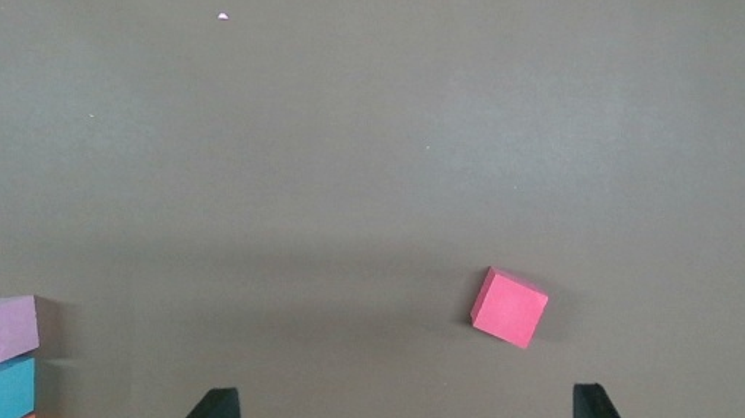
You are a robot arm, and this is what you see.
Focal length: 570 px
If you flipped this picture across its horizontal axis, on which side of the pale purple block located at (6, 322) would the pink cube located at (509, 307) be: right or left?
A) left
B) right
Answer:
B)
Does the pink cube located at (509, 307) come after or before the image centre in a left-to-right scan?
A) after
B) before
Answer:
A)
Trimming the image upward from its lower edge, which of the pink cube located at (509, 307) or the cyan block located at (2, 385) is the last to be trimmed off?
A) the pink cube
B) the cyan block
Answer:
A)
